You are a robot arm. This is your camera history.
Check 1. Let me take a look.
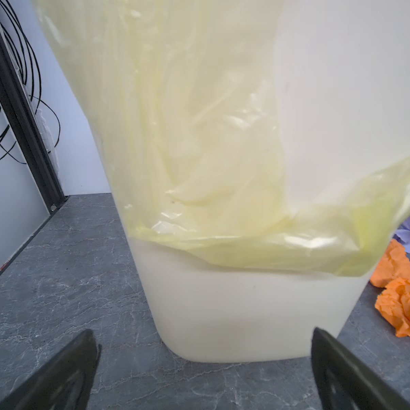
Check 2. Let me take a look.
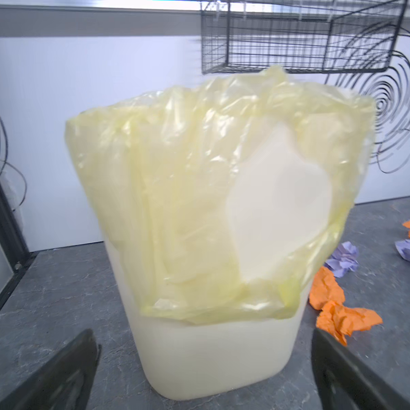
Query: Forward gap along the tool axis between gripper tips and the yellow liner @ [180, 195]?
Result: About 59 mm.
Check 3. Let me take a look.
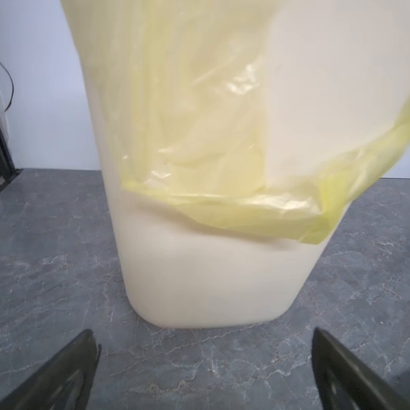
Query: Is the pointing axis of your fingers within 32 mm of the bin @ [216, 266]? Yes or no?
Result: Yes.
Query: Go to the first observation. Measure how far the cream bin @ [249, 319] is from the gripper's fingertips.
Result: About 76 mm.
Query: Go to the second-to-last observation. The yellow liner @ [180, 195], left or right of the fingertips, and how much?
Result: 12 mm to the left.
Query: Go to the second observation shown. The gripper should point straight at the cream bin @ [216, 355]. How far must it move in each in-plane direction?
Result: 12 mm to the right; 116 mm down.
